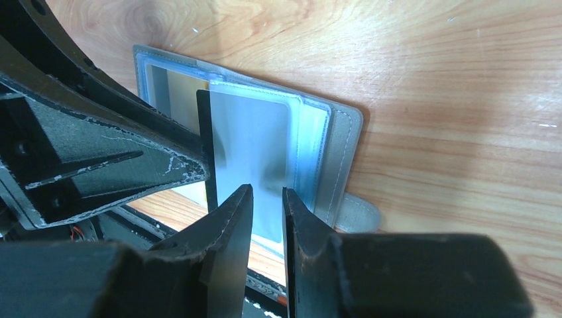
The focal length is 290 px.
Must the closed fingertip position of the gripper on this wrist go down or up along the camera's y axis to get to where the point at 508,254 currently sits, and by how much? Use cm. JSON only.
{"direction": "down", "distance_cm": 1.8}

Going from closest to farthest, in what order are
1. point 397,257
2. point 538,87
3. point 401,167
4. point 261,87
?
1. point 397,257
2. point 538,87
3. point 401,167
4. point 261,87

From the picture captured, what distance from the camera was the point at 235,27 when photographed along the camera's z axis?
0.142 meters

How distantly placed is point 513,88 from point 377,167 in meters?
0.053

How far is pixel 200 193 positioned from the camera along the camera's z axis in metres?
0.205

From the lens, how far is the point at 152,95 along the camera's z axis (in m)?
0.182

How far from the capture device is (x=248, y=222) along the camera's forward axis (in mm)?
141

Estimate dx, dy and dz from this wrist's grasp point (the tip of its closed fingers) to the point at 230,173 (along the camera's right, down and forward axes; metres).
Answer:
(-0.022, -0.009, 0.019)

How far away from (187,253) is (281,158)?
0.090 metres

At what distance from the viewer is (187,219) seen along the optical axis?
23.5 centimetres

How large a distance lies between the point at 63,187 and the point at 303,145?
122 mm

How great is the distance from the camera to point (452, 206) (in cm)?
11.1

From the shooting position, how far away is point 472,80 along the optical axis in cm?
9.4

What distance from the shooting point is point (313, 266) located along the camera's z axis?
4.4 centimetres

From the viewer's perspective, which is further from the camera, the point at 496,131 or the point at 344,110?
the point at 344,110

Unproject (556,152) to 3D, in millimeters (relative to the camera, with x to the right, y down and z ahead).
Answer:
(87, -1, 88)

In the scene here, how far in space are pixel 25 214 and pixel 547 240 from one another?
8.35 inches

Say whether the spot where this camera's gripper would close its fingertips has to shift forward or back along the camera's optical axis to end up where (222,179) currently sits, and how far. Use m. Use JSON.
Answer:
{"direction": "forward", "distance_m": 0.024}

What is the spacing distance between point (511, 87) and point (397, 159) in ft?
0.145

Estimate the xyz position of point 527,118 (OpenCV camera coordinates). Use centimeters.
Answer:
(7.9, -1.2, 8.9)

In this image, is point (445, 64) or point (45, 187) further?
point (45, 187)

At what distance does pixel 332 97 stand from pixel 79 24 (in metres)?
0.228

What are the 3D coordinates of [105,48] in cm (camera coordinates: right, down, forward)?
(-13.4, -8.5, 21.9)

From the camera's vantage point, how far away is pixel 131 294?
3.9 cm

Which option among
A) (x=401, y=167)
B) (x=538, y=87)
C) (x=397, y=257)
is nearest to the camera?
(x=397, y=257)

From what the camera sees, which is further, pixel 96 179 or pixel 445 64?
pixel 96 179

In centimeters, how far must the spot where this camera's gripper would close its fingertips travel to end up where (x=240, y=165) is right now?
2.4
